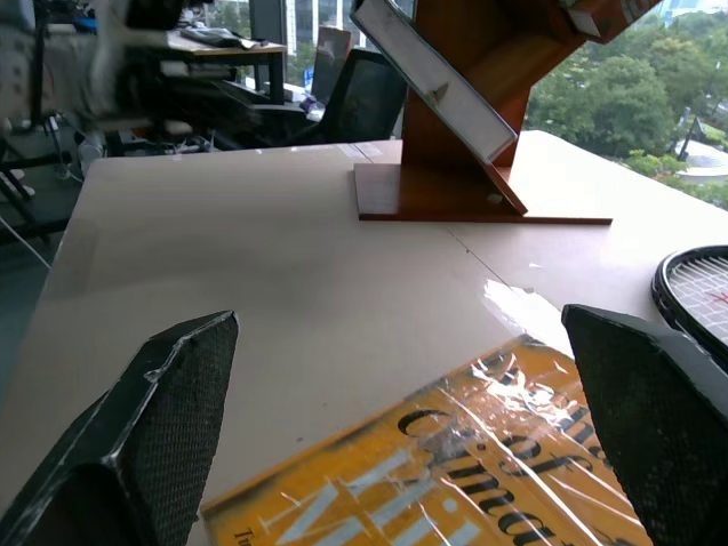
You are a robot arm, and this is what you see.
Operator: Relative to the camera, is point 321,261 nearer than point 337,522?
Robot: No.
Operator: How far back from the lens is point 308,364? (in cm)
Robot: 30.4 cm.
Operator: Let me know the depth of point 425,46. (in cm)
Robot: 44.8 cm.
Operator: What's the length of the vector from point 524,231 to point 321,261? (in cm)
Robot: 23.0 cm.
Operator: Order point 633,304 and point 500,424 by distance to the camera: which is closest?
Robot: Point 500,424.
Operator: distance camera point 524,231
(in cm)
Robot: 49.6 cm.
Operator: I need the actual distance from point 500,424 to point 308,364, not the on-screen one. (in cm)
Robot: 12.7 cm.
